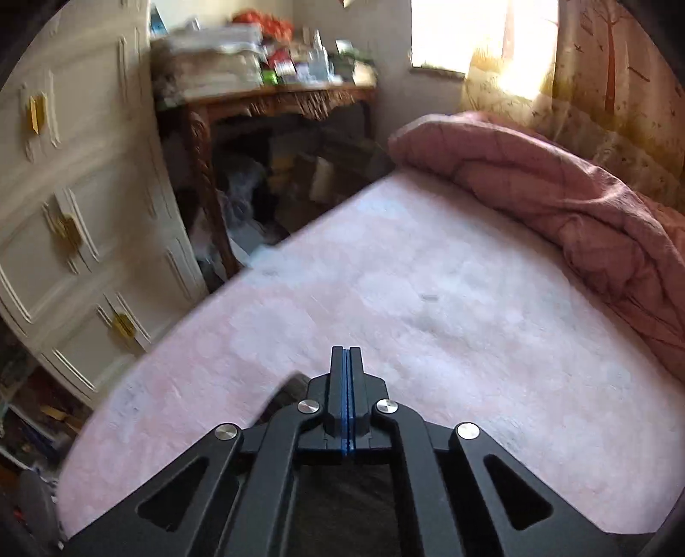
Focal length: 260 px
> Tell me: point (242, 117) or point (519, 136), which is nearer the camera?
point (519, 136)
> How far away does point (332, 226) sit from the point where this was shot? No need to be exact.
0.37 m
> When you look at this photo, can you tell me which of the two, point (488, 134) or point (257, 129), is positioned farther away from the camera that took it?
point (257, 129)
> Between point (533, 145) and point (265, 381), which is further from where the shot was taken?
point (533, 145)
